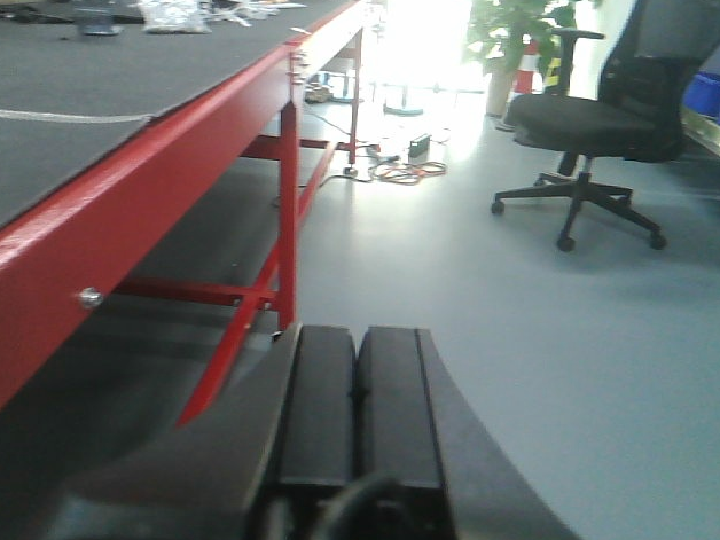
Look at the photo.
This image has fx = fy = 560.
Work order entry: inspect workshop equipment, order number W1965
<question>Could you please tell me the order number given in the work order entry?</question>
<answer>W1965</answer>
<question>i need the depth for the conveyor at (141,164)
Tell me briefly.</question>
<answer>53 cm.</answer>
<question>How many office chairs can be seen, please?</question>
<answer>One</answer>
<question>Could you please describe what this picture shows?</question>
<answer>A gripper's dark jaws point into an indoor workspace with a long red-framed structure with a dark top on the left, a black swivel chair on the right, and cables and a potted plant in the background.</answer>
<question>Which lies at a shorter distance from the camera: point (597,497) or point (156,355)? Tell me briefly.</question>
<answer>It looks like point (597,497) is nearer.</answer>
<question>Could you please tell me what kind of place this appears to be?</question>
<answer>An indoor workshop or lab</answer>
